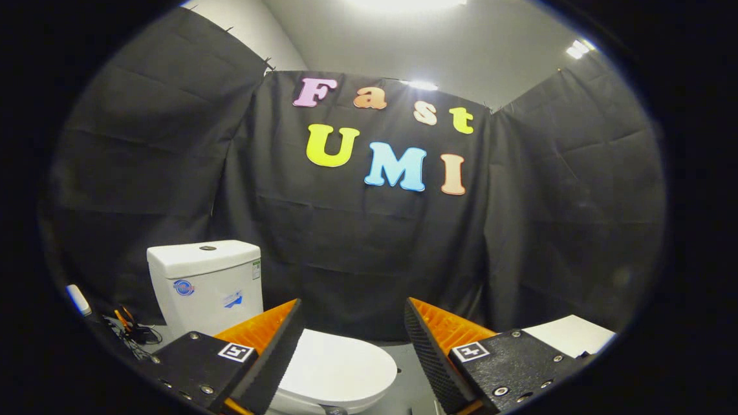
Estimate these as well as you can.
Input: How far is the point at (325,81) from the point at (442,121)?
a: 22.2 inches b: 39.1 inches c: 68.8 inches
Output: b
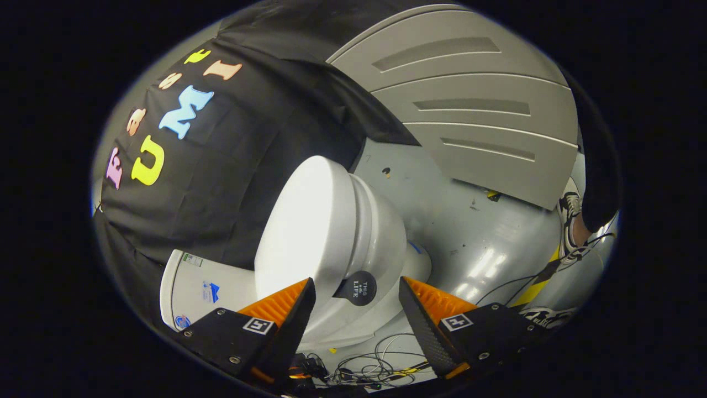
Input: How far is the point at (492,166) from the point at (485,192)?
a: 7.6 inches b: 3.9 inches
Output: a
